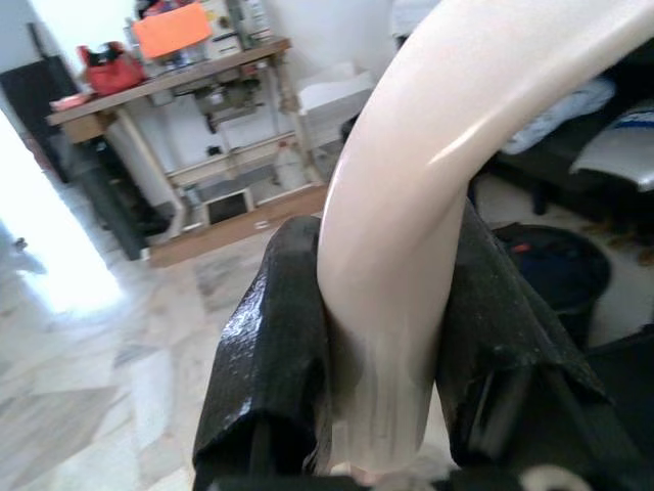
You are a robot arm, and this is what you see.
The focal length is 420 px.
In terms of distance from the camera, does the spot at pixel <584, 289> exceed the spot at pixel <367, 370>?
yes
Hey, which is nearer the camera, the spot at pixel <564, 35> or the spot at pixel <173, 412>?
the spot at pixel <564, 35>
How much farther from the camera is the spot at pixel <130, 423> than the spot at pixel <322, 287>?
about 1030 millimeters
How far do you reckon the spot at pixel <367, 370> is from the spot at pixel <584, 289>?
about 882 millimeters
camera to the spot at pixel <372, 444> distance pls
about 84 millimeters
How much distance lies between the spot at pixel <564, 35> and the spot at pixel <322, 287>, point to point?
about 57 millimeters
